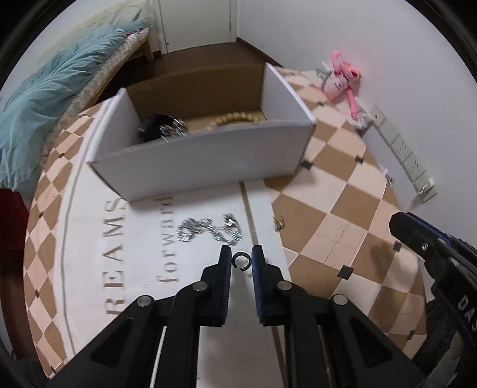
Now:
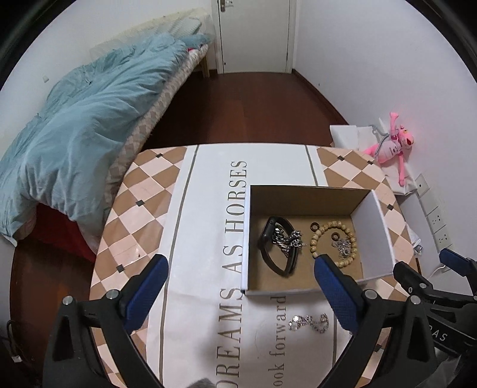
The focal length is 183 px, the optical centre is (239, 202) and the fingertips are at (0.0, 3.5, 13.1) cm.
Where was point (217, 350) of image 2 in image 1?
[102, 278]
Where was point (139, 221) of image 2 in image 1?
[58, 169]
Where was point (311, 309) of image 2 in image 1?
[209, 209]
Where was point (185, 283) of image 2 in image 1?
[80, 206]
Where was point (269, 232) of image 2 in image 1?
[147, 127]
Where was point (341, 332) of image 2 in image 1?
[268, 240]
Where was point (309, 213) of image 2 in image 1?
[207, 112]
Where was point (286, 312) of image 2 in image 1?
[173, 215]
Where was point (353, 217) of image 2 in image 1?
[262, 107]
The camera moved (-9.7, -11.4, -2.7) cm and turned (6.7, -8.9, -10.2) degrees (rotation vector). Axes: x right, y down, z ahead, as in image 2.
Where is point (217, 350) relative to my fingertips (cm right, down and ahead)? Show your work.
In image 1: (102, 278)
Lens distortion: too large to triangulate
Depth ~ 16.8 cm
Right of the camera ~ -2.7 cm
Down from the camera ~ 18.0 cm
From the fingertips = (right, down, depth) - fingertips = (-2.7, 18.0, 16.8) - (0.0, 3.5, 13.1) = (-2.7, 14.5, 3.7) cm
Would the fingertips close on that exact spot? no
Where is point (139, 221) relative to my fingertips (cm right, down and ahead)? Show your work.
In image 1: (58, 169)
Lens distortion: too large to triangulate
Depth ~ 27.0 cm
Right of the camera ~ -16.6 cm
Down from the camera ~ 3.0 cm
From the fingertips = (right, down, depth) - fingertips = (-16.6, 3.0, 27.0) - (0.0, 3.5, 13.1) = (-16.6, -0.5, 13.9) cm
Would the fingertips close on that exact spot? no
